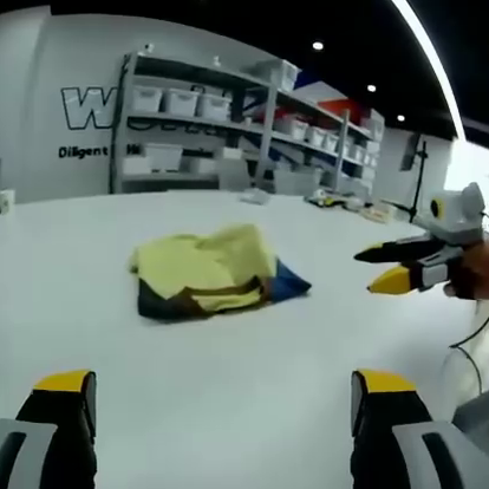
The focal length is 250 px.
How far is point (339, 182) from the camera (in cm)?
357.3
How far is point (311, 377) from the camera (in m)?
0.242
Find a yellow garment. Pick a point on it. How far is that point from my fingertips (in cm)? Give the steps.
Where the fingertips would meet: pixel (221, 358), depth: about 12.4 cm
Yellow garment: pixel (226, 259), depth: about 42.0 cm
Forward = object depth - fingertip depth = 42.0 - 12.4 = 29.6 cm
Right of the fingertips: about 0.2 cm
Down from the fingertips: about -5.4 cm
Total distance = sqrt(forward^2 + right^2 + down^2) = sqrt(29.6^2 + 0.2^2 + (-5.4)^2) = 30.1 cm
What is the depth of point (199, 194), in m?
1.107
